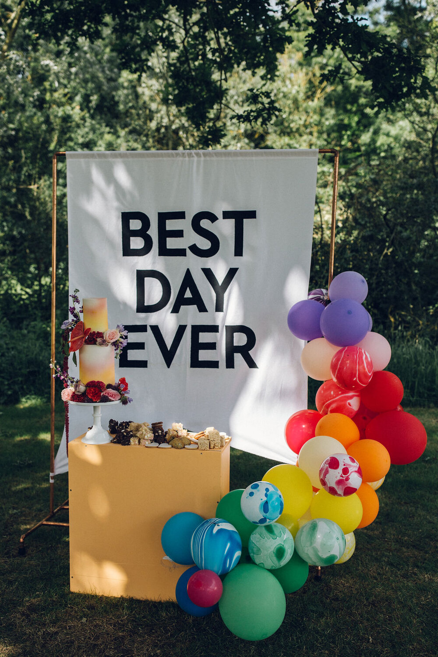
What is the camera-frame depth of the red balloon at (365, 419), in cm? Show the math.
Edges: (374, 412), (360, 438)
True size parallel to the image plane: about 16.0 cm
Apparent size = sqrt((374 - 360)^2 + (438 - 412)^2) = 30 px
Focal length: about 520 px
Depth = focal length * true size / apparent size = 520 * 16.0 / 30 = 277.3 cm
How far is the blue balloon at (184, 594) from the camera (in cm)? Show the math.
Edges: (185, 571), (207, 614)
True size parallel to the image plane: about 21.2 cm
Apparent size = sqrt((207 - 185)^2 + (614 - 571)^2) = 48 px
Depth = focal length * true size / apparent size = 520 * 21.2 / 48 = 229.7 cm
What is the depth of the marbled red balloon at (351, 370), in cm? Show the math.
Edges: (351, 345), (351, 390)
True size parallel to the image plane: about 21.5 cm
Apparent size = 390 - 345 = 45 px
Depth = focal length * true size / apparent size = 520 * 21.5 / 45 = 248.4 cm
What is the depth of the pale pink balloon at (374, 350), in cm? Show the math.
Edges: (366, 334), (387, 365)
True size parallel to the image plane: about 19.0 cm
Apparent size = sqrt((387 - 366)^2 + (365 - 334)^2) = 37 px
Depth = focal length * true size / apparent size = 520 * 19.0 / 37 = 267.0 cm
